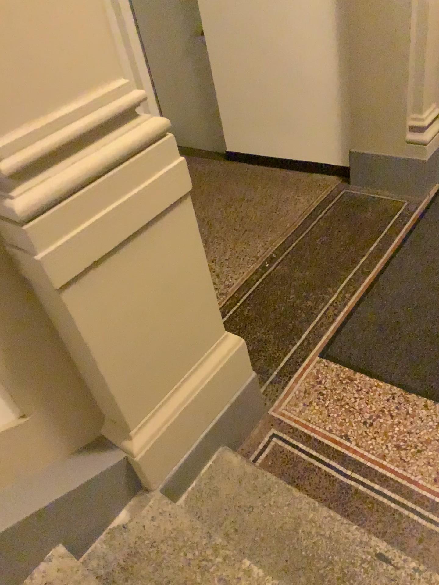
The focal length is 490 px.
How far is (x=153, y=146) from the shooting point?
1329 mm

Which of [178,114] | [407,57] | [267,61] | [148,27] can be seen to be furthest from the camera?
[178,114]

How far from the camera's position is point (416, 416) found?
6.68 feet

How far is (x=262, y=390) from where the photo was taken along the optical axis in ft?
7.38

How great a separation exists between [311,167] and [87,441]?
114 inches

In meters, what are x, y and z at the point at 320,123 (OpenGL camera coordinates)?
(0.74, 1.18, -3.52)

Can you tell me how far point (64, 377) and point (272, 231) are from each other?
6.89 ft

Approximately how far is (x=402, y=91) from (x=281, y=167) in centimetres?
121

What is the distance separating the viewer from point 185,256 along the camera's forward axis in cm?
157

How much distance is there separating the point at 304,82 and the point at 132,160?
2.51 metres

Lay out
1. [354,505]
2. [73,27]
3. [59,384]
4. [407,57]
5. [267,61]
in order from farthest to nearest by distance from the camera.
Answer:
[267,61] > [407,57] > [354,505] > [59,384] > [73,27]

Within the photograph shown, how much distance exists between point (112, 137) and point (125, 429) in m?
0.92

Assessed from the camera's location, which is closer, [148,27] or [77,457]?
[77,457]

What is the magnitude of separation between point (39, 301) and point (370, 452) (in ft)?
4.63

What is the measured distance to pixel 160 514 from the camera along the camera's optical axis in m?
1.66

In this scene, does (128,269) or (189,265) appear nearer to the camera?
(128,269)

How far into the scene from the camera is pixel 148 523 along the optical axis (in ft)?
5.34

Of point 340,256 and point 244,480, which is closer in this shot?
point 244,480

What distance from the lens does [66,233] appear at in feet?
3.89

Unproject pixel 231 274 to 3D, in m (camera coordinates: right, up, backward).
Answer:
(0.08, 0.07, -3.01)

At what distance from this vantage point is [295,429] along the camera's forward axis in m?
2.10

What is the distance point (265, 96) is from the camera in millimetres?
3676

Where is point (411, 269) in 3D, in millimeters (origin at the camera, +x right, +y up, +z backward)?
(1069, 92, -2691)
